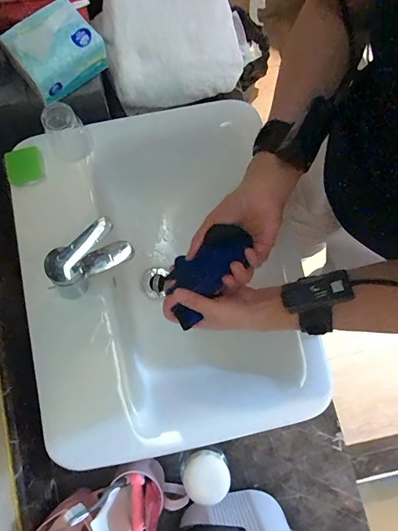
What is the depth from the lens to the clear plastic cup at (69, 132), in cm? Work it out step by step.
Edges: (47, 105), (83, 159)
Real size across the line of sight ≈ 10.1 cm
Size in the image = √((83 - 47)² + (159 - 105)²) = 65 px
Focal length ≈ 360 px
Depth = focal length × real size / size in the image = 360 × 10.1 / 65 = 55.9 cm
